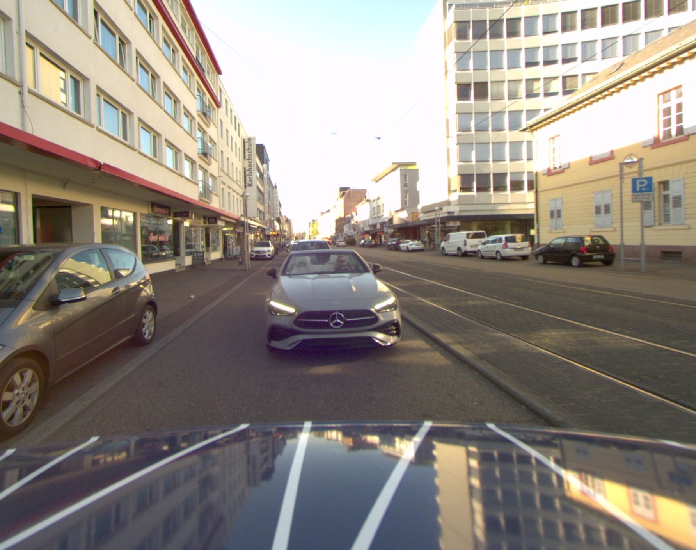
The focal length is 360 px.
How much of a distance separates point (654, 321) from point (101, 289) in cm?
900

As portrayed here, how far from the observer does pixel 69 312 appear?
3199 mm

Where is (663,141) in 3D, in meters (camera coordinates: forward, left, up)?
(17.54, -14.25, 6.18)

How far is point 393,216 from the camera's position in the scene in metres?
64.8

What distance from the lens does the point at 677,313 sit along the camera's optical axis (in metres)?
7.76

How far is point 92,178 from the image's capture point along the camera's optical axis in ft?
27.2

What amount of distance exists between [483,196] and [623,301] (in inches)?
1246

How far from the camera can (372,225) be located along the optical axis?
7828 cm

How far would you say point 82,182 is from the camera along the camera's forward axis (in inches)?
340

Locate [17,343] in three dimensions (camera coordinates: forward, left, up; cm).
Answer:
(280, 284, -59)

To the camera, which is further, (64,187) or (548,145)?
(548,145)

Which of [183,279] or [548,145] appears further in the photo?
[548,145]

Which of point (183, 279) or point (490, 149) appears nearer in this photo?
point (183, 279)

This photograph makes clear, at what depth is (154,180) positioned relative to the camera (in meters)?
14.8

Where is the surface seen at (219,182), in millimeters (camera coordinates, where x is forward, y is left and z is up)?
(27702, 10738, 7592)

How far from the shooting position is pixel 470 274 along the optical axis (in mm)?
15195

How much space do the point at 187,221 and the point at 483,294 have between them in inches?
627

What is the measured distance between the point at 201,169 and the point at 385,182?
47.8 meters

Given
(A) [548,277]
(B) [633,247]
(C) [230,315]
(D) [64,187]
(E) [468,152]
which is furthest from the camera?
(E) [468,152]

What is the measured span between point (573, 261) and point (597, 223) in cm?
557

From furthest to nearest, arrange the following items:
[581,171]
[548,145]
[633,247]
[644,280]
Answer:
[548,145] → [581,171] → [633,247] → [644,280]

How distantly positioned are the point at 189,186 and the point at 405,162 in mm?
48484

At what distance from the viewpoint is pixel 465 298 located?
9.60 metres
